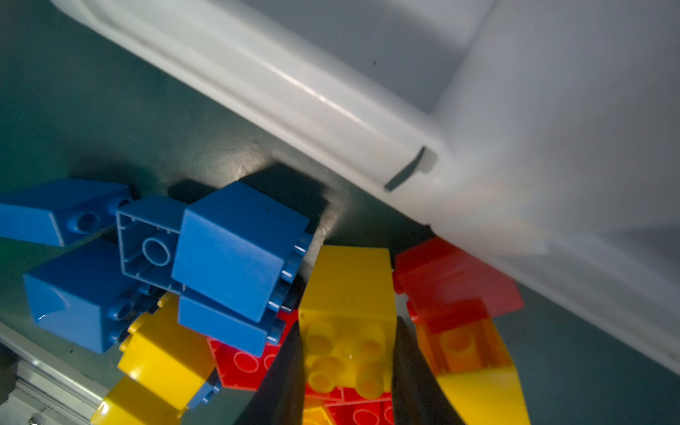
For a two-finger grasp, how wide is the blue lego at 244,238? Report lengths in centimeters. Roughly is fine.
4 cm.
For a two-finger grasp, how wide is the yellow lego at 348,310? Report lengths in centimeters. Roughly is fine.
3 cm.
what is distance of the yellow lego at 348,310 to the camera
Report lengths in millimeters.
78 mm.
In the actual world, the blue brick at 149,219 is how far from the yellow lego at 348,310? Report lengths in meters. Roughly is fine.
0.09 m.
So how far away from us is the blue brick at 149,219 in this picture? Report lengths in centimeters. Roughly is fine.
10 cm.
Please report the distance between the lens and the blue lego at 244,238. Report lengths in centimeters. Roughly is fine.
8 cm.
